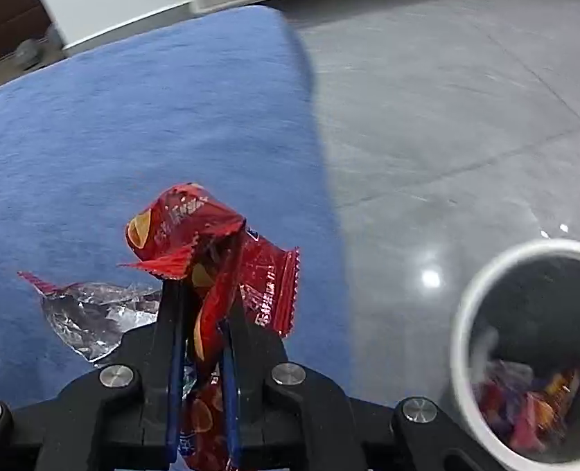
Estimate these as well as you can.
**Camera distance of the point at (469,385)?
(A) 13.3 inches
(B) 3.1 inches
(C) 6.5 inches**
A

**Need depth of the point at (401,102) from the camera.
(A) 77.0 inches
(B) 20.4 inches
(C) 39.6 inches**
C

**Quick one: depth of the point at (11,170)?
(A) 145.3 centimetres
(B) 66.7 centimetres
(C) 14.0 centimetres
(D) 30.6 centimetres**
D

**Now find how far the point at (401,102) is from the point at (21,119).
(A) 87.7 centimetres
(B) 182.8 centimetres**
A

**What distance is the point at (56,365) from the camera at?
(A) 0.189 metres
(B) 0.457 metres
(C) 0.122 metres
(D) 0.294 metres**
A

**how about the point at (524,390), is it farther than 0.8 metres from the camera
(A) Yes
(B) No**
B

